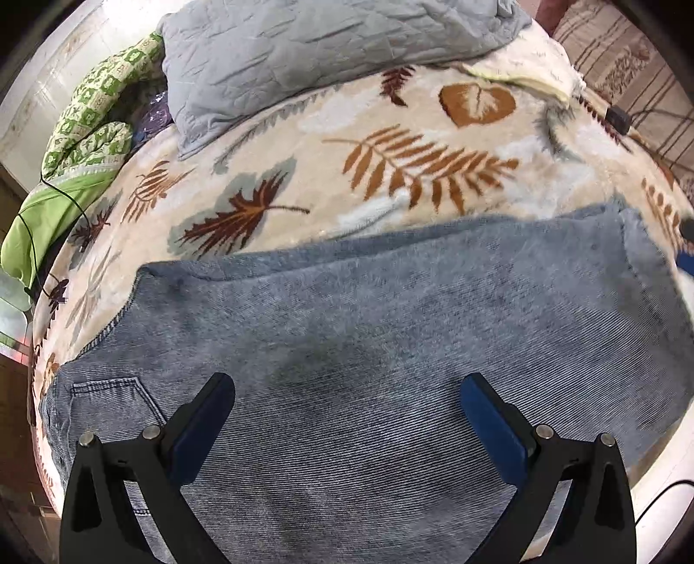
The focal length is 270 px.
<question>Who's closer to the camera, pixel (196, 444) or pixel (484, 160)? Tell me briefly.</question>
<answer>The closer one is pixel (196, 444).</answer>
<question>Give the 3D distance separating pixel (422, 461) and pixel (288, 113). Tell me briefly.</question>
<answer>They're about 38.5 centimeters apart.</answer>
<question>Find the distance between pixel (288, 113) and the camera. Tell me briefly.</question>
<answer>About 28.5 centimeters from the camera.</answer>
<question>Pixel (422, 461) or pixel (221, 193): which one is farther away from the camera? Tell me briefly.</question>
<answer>Pixel (221, 193) sits farther back.</answer>
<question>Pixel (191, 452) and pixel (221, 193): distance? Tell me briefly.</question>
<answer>About 24.7 centimeters apart.</answer>
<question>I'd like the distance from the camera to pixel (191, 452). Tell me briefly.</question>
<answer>About 6.5 centimeters from the camera.</answer>
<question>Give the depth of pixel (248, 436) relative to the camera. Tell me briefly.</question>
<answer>I'd say 11.7 centimeters.</answer>
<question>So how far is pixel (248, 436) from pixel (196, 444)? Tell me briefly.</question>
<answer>I get 5.3 centimeters.</answer>
